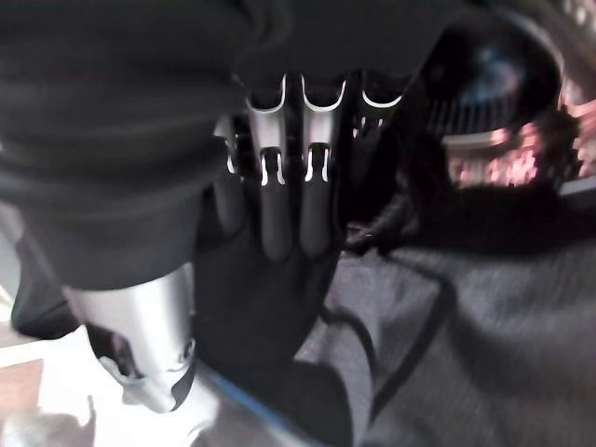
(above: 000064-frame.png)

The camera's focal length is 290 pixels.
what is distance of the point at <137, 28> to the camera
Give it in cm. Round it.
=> ~4 cm.
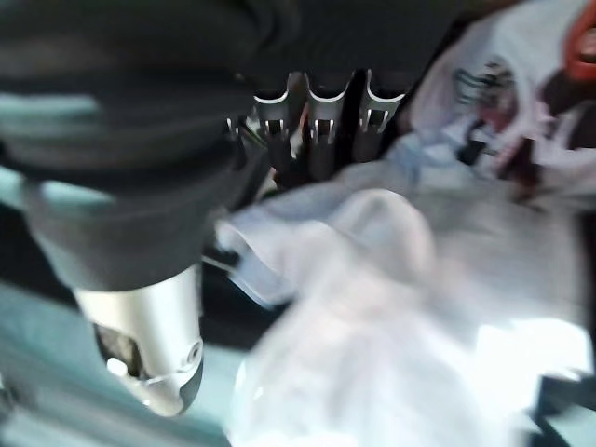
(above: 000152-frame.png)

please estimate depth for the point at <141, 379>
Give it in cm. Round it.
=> ~8 cm.
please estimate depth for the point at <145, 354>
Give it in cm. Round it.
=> ~8 cm.
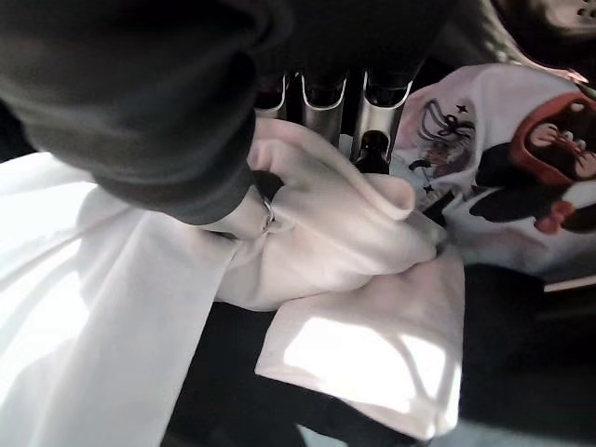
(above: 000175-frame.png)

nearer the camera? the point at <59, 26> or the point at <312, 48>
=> The point at <59, 26>.
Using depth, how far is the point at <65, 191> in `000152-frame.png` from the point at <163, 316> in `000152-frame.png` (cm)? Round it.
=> ~4 cm.
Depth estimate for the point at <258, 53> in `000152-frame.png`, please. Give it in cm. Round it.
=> ~6 cm.
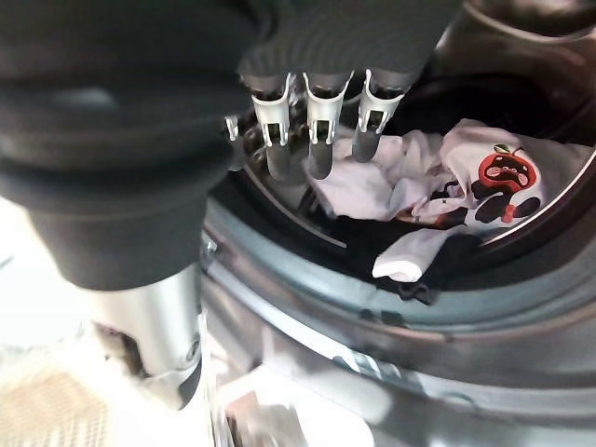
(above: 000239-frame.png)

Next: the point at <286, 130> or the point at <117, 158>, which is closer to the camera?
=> The point at <117, 158>.
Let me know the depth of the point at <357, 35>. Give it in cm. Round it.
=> ~6 cm.
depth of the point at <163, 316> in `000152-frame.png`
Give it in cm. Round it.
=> ~7 cm.
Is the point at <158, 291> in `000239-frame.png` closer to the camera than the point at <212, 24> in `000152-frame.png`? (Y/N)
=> N.
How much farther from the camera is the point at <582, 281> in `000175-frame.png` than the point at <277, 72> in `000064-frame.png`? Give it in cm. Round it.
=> 5 cm.
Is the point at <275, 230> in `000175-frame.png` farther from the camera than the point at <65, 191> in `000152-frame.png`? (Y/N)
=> Y.
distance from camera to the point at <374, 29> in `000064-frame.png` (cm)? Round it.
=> ~6 cm.
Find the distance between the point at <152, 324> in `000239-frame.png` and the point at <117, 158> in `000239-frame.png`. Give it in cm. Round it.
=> ~5 cm.
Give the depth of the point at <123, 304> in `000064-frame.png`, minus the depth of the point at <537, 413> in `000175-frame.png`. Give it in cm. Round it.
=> -4 cm.
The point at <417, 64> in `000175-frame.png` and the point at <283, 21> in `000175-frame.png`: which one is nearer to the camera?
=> The point at <283, 21> in `000175-frame.png`.
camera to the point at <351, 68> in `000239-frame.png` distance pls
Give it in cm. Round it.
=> ~8 cm.
